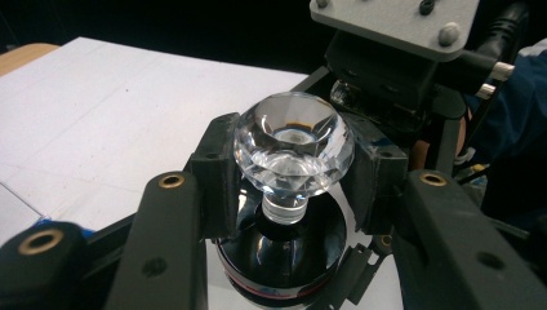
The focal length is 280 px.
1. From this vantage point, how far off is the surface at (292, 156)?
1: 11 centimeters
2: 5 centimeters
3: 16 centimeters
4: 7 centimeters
4
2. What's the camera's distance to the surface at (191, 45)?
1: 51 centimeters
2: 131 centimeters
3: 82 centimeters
3
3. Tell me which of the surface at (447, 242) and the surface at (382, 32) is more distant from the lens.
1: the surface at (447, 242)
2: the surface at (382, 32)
2
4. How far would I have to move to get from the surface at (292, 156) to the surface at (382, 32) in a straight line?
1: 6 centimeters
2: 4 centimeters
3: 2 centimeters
1
